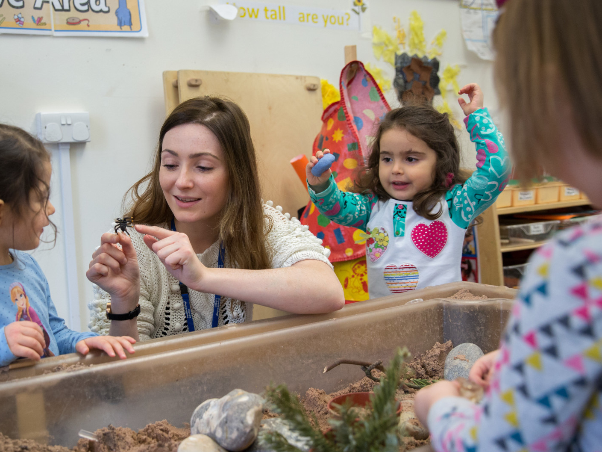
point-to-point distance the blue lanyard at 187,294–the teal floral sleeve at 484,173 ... 0.67m
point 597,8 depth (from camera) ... 0.70m
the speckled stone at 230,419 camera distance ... 0.97m
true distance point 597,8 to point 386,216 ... 1.04m
